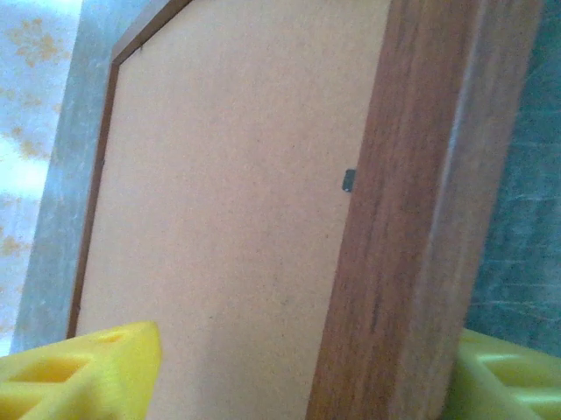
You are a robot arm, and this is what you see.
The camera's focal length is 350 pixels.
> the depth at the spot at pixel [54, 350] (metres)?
Roughly 0.074 metres.
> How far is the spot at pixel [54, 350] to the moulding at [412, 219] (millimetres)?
About 79 millimetres apart.
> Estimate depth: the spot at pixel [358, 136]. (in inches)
It's roughly 3.7 inches from the lens.
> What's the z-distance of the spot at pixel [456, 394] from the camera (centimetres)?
6.6 centimetres, roughly.
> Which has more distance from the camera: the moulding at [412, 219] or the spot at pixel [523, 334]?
It's the spot at pixel [523, 334].
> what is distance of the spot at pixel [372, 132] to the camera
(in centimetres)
7.0 centimetres from the camera.
